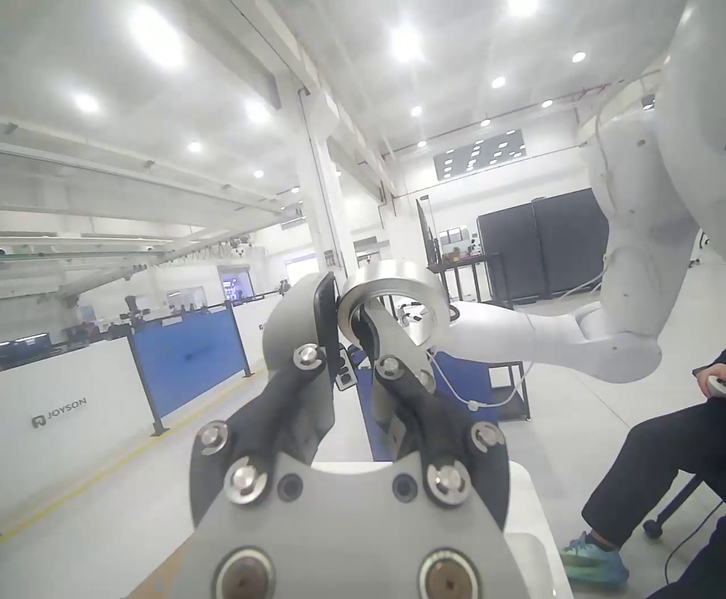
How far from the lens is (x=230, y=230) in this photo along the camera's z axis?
5825 millimetres

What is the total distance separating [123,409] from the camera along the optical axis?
2707mm

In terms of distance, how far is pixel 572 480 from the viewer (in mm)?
1218

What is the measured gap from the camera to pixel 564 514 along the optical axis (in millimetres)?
1073

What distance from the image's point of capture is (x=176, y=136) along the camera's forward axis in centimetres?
380.3

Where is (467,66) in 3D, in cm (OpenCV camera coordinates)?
(186.2, -375.4, 416.8)

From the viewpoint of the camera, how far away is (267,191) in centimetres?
580.9

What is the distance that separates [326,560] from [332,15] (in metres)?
4.559

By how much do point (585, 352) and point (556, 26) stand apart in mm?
5775

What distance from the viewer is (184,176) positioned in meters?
4.363

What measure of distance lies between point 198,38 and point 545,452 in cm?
453.8

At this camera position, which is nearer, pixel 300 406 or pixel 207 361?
pixel 300 406

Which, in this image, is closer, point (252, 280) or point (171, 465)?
point (171, 465)

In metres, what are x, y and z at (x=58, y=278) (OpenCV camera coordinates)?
(-4.765, -0.338, 4.100)

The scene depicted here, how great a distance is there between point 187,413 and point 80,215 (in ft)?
11.828

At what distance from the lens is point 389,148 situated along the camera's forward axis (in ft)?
20.340

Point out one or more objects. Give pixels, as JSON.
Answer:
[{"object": "silver metal ring", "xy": [392, 297]}]

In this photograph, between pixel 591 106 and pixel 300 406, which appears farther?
pixel 591 106
